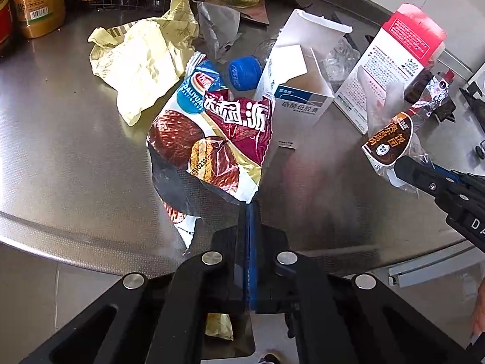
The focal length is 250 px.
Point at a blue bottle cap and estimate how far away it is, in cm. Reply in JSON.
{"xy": [245, 73], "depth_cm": 20.9}
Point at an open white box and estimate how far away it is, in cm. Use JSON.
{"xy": [303, 79], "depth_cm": 16.1}
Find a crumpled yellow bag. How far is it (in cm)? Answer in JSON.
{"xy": [144, 58], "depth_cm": 16.9}
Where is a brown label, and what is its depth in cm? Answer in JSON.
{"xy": [392, 138], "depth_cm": 17.4}
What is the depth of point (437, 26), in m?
0.155
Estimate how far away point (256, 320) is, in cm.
78.6
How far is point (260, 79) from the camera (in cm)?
20.5
